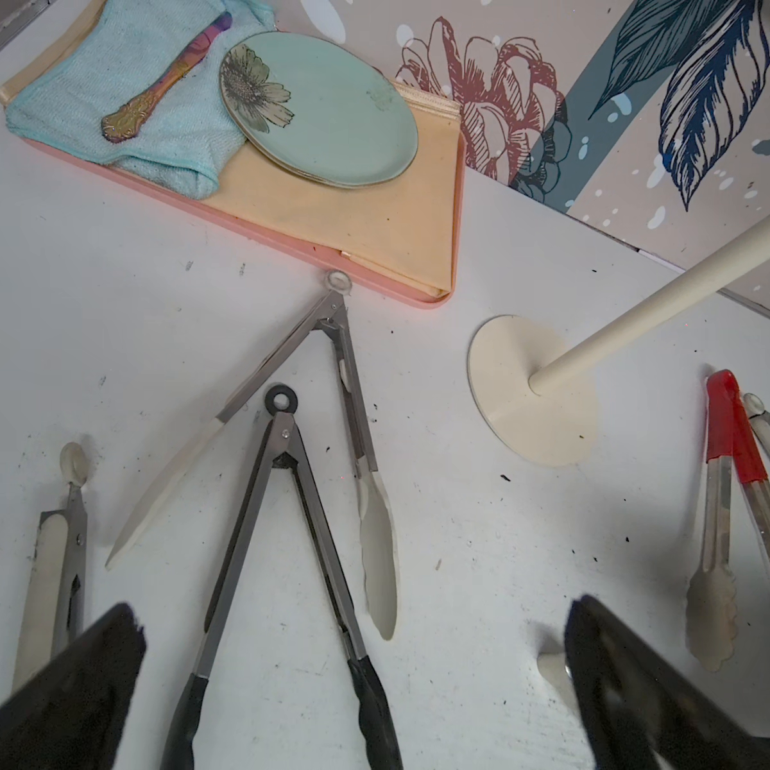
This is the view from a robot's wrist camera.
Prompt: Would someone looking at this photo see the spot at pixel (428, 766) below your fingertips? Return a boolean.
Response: True.

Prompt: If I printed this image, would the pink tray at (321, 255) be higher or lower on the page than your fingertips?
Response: In the image, the pink tray at (321, 255) appears higher than the fingertips.

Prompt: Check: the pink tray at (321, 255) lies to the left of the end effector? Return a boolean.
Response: true

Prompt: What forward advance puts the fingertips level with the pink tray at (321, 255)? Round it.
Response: The pink tray at (321, 255): 31 centimeters.

